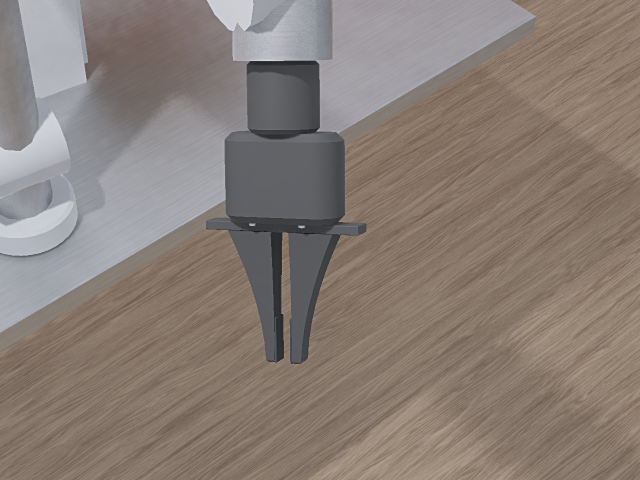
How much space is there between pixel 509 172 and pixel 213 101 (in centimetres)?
116.7

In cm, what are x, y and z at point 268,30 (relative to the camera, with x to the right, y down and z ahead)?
(-3.2, -12.9, 82.6)

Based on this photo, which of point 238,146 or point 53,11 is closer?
point 238,146

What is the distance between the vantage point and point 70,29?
1.539 m

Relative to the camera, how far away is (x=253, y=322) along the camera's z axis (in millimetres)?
2369

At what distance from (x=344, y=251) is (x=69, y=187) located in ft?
3.618

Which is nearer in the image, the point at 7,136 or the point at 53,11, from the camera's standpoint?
the point at 7,136

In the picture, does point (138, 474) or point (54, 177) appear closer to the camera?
point (54, 177)

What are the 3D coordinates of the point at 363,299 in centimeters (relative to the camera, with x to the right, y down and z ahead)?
(7.8, 10.7, 241.0)

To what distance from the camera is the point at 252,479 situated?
7.049ft

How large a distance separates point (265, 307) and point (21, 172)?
1.777 ft

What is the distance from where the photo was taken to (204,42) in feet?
5.442

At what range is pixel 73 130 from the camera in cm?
154.5

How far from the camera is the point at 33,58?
153.7cm

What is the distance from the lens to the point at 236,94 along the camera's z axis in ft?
5.228

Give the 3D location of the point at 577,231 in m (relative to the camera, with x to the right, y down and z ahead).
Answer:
(0.485, -0.016, 2.535)

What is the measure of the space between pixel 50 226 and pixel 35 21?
0.845ft

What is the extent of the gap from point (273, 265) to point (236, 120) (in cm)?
70.9

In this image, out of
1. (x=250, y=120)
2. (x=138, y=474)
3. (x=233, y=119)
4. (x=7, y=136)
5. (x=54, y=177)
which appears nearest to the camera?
(x=250, y=120)

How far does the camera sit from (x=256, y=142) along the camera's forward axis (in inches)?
33.59

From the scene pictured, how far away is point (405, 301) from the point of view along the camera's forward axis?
2409 millimetres

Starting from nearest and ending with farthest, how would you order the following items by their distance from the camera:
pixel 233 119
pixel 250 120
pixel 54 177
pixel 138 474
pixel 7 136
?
pixel 250 120 < pixel 7 136 < pixel 54 177 < pixel 233 119 < pixel 138 474

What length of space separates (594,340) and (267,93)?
63.87 inches
